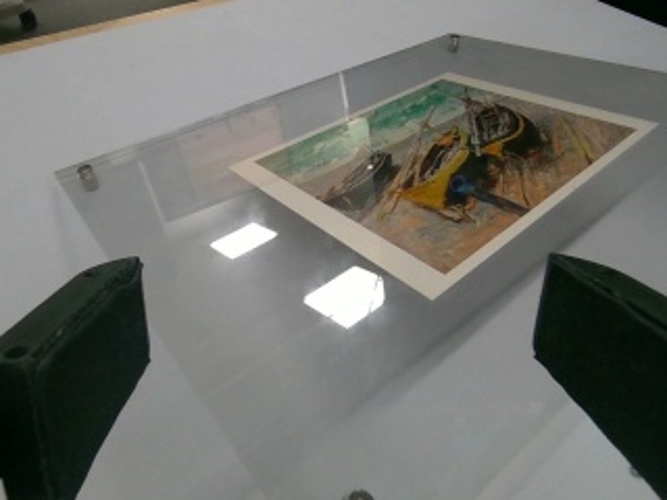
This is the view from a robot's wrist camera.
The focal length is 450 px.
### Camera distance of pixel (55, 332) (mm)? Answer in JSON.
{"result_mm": 63}

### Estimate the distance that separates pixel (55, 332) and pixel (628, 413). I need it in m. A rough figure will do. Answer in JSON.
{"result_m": 0.09}

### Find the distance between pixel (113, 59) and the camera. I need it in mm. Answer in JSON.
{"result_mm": 327}

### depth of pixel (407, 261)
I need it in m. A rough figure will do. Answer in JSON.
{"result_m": 0.17}

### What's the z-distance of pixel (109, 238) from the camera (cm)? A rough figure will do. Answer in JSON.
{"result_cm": 22}

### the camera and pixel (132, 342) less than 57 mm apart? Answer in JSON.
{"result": false}

